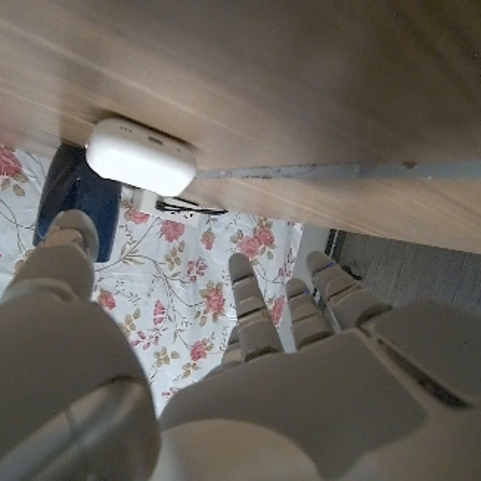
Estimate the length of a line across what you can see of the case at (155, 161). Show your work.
Real size ~ 5.8 cm
Edge pixels: (89, 139), (196, 175)
Size in the image = sqrt((196 - 89)**2 + (175 - 139)**2) = 113 px
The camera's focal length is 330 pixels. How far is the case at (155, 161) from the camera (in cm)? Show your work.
Depth = focal length * real size / size in the image = 330 * 5.8 / 113 = 16.9 cm
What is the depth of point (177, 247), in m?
0.794
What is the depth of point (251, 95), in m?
0.101
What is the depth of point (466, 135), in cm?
8.8
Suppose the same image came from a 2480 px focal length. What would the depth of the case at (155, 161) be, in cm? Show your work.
Depth = focal length * real size / size in the image = 2480 * 5.8 / 113 = 127.3 cm
